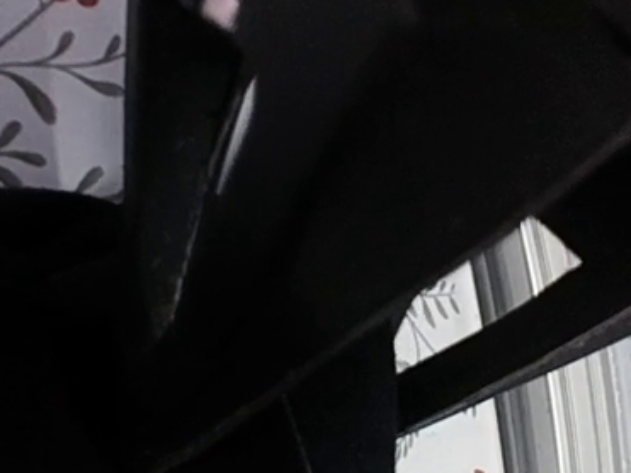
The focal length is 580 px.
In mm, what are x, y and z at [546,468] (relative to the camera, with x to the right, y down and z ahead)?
(89, 88, 197)

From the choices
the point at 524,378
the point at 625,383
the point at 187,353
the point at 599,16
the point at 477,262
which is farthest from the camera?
the point at 625,383

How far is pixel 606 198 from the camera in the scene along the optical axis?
0.077m

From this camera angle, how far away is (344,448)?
0.248 ft

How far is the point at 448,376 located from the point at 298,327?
48 millimetres

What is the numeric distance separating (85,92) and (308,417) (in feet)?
0.240

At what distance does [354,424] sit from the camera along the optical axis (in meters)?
0.079

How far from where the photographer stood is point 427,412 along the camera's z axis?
92 millimetres

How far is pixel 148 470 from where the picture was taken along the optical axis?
7.7 cm

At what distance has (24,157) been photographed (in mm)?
91

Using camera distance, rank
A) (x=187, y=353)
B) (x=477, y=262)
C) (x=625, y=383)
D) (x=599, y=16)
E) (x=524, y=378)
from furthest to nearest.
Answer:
(x=625, y=383) → (x=477, y=262) → (x=524, y=378) → (x=187, y=353) → (x=599, y=16)

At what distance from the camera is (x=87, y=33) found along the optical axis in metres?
0.105

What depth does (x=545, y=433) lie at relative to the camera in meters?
0.200

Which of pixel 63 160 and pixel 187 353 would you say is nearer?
pixel 187 353

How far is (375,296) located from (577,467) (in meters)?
0.209

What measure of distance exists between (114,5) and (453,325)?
12.3 cm

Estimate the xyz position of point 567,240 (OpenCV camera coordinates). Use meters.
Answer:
(0.038, 0.000, 0.081)

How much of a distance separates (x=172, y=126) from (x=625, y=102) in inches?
2.18

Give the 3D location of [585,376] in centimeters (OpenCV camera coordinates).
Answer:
(11.5, 5.9, 22.4)

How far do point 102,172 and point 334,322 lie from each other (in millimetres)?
69

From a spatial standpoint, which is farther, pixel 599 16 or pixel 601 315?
pixel 601 315

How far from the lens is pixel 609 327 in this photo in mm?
77

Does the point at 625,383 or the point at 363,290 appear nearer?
the point at 363,290
